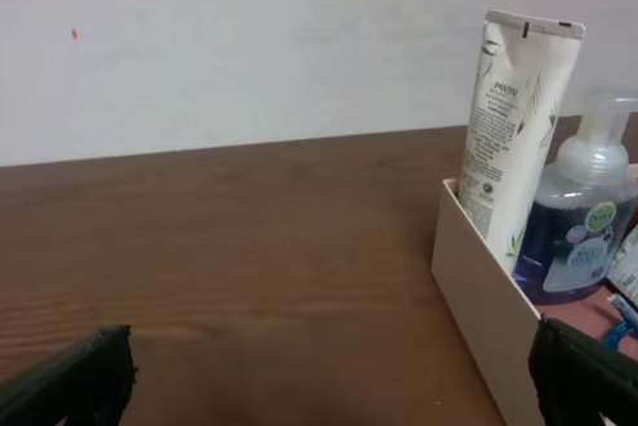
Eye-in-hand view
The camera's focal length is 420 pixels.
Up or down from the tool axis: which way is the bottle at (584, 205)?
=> Down
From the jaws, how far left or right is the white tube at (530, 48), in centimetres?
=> 11.7 centimetres right
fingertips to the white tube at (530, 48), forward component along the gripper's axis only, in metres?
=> 0.176 metres
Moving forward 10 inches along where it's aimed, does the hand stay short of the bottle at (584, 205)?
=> Nope
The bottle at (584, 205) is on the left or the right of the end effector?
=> Right
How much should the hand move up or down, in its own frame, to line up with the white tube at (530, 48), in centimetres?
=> 4.4 centimetres up
